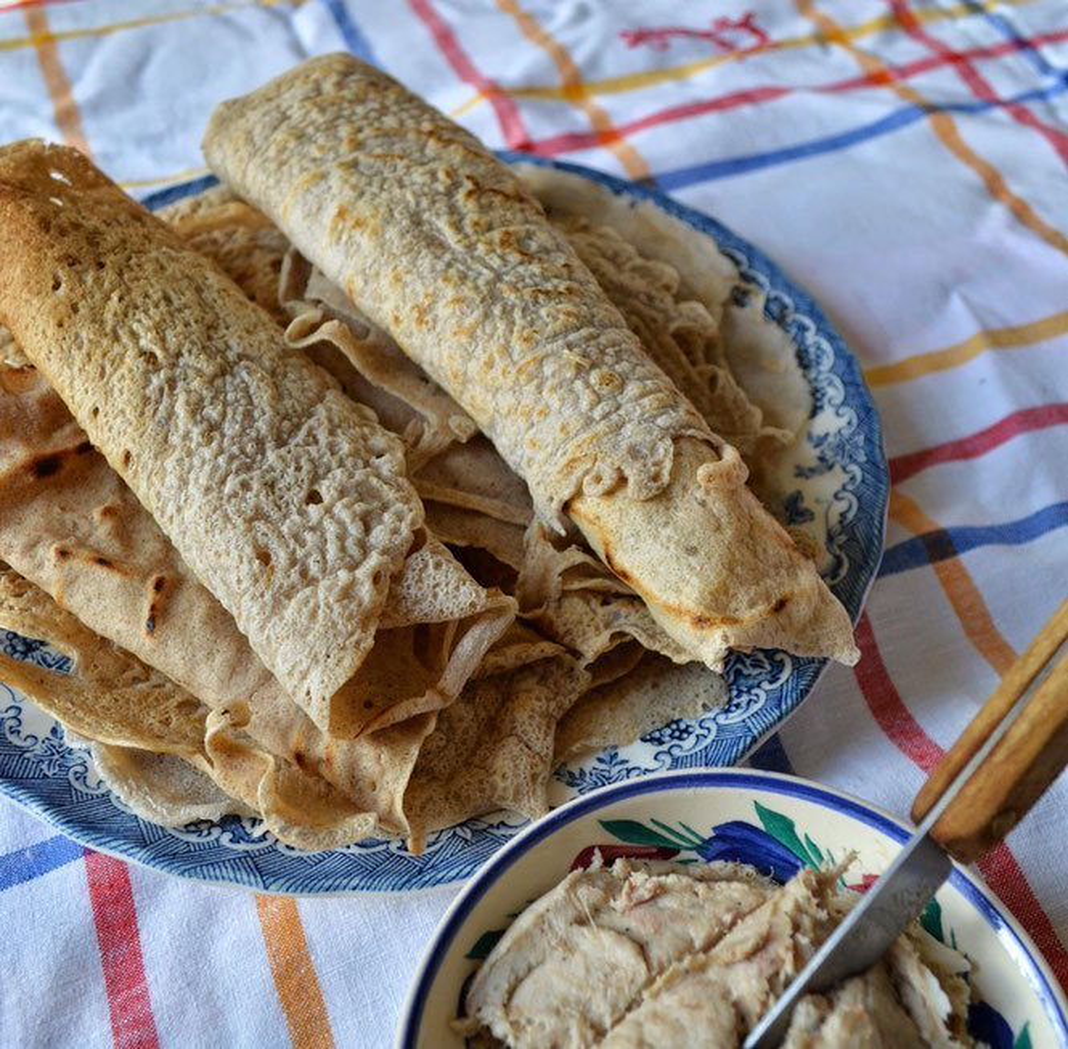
### Work out how long the meat spread in bowl is.
1: 4.5 cm
2: 9.8 cm
2

### Measure the straight-line distance from the meat spread in bowl near [702, 964] to the rolled crepe near [522, 349].
1: 16.5 cm
2: 26.2 cm
3: 41.4 cm
1

### Say the depth of the rolled crepe near [522, 349].
1: 43.9 cm
2: 94.2 cm
3: 433.5 cm
4: 202.1 cm
1

